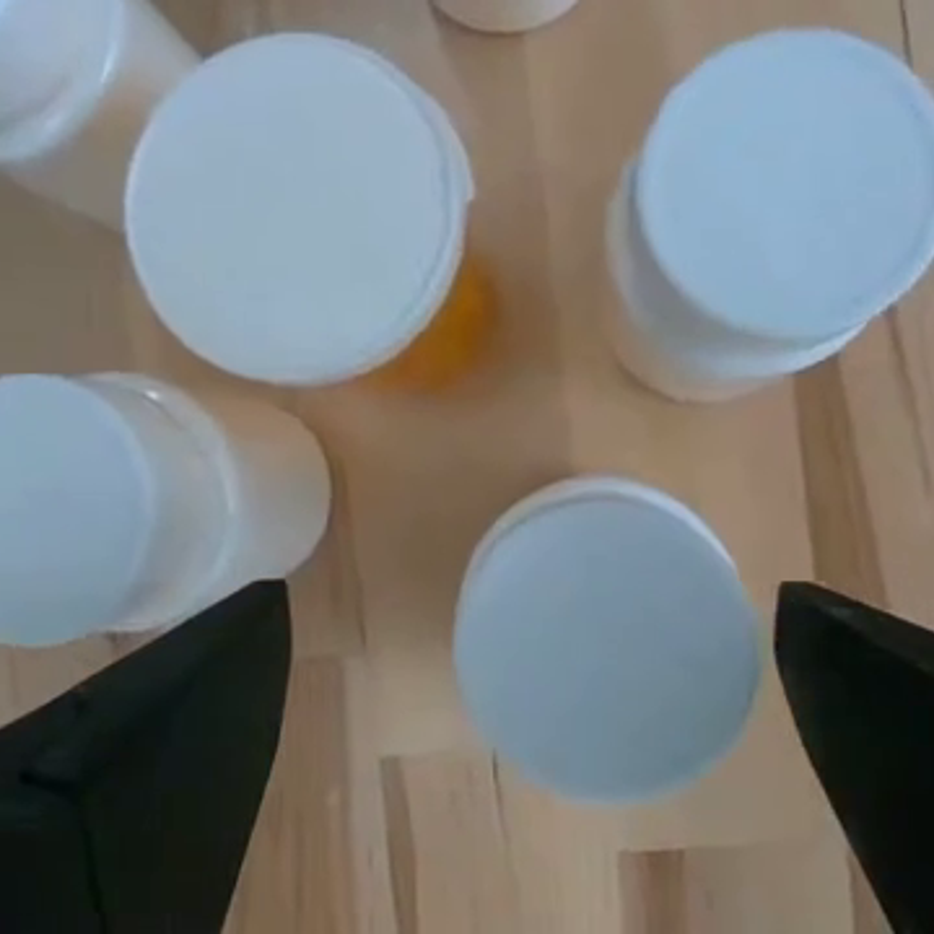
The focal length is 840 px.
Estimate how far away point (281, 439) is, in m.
0.152
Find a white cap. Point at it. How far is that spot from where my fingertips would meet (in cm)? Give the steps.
Where the fingertips would meet: pixel (547, 612), depth ≈ 10.9 cm
White cap: pixel (299, 172), depth ≈ 10.5 cm
Forward = object depth - fingertip depth = 10.5 - 10.9 = -0.4 cm
Right of the fingertips ≈ -3.2 cm
Down from the fingertips ≈ -5.6 cm
Straight-line distance = √(forward² + right² + down²) = √((-0.4)² + (-3.2)² + (-5.6)²) = 6.5 cm
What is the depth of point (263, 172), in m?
0.106
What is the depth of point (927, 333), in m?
0.156
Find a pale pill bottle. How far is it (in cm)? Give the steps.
Pixel: (790, 185)
Edges: (665, 103), (864, 325)
Apparent span = √((864 - 665)² + (325 - 103)²) = 298 px
True span ≈ 3.4 cm
Depth = focal length · true span / apparent span = 840 · 3.4 / 298 = 9.6 cm
